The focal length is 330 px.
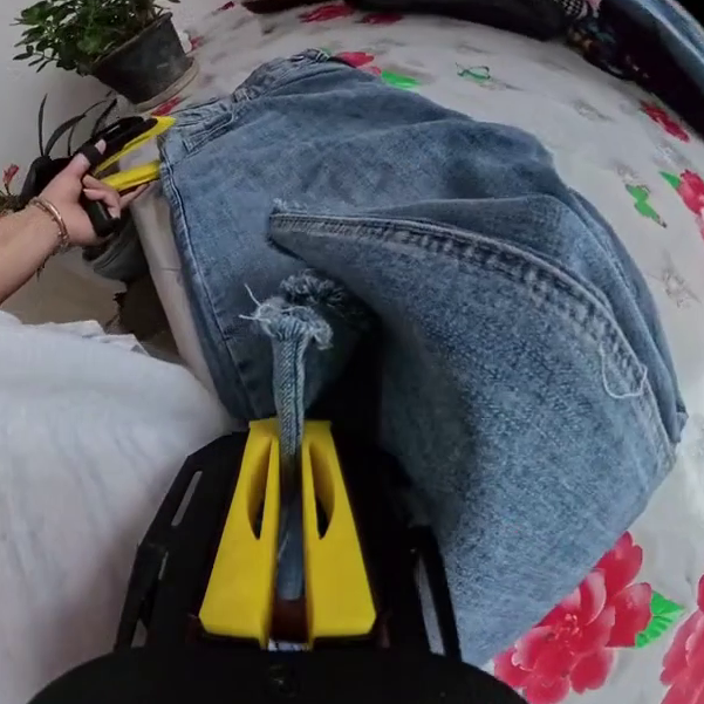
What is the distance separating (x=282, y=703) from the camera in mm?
30

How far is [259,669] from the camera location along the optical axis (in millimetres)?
35

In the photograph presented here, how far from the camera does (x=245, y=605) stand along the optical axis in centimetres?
5.0

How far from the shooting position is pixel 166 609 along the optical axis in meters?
0.045

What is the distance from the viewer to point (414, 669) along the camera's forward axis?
1.52 inches

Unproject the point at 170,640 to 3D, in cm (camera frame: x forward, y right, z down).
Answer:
(3.9, -3.2, 5.3)

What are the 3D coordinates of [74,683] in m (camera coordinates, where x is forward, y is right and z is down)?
(0.021, -0.043, 0.053)

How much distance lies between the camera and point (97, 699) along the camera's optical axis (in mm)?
20

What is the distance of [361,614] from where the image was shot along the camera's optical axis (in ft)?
0.173

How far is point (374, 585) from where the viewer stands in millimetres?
60

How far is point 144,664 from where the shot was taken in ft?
0.097

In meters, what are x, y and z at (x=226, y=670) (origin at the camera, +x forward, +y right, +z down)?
(0.033, -0.017, 0.050)
